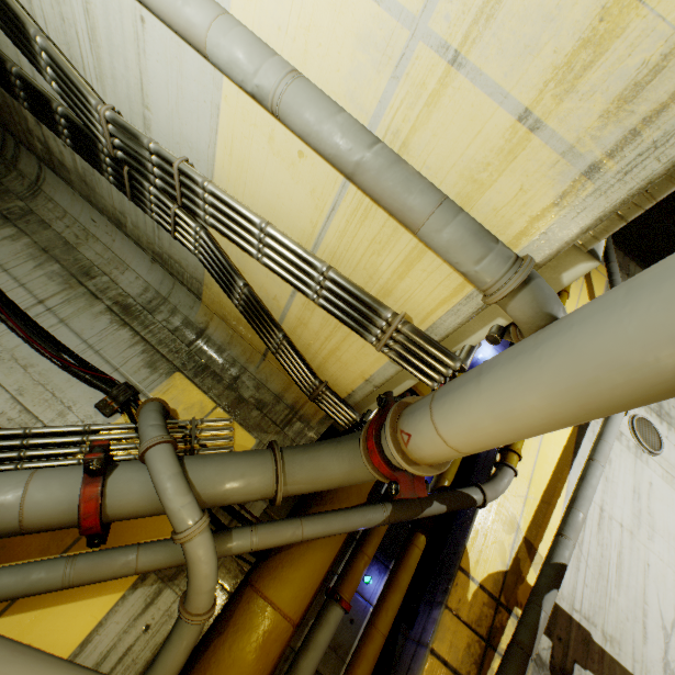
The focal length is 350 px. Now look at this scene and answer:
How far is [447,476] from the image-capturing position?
5.07m

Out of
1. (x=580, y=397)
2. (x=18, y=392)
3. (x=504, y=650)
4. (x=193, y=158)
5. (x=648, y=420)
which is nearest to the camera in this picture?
(x=580, y=397)

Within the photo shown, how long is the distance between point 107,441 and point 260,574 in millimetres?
2008

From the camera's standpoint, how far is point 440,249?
1836mm

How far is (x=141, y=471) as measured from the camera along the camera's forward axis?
314 cm

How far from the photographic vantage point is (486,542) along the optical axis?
15.7 ft

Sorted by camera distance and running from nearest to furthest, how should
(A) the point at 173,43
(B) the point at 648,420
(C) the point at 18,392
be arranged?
(A) the point at 173,43 < (C) the point at 18,392 < (B) the point at 648,420

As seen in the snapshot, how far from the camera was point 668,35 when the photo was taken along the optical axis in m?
1.17

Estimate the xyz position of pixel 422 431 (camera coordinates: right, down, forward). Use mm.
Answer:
(608, 675, 2520)

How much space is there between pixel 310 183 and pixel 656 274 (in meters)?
1.93

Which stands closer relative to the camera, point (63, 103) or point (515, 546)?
point (63, 103)

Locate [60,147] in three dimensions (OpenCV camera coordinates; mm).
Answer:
(-3148, -2166, 4008)

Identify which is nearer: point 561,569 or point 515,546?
point 561,569

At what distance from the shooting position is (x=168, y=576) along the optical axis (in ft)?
11.3

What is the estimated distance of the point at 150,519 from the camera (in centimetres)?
358

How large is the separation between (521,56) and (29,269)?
17.4 feet

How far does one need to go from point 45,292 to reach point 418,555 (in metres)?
5.57

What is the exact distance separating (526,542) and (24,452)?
6.19 metres

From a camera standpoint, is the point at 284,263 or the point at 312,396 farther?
the point at 312,396

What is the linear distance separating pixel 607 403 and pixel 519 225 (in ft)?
3.09

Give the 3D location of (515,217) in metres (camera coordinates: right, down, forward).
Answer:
(0.92, -0.62, 1.79)

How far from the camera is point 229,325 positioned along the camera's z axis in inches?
173

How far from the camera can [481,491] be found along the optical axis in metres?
4.67
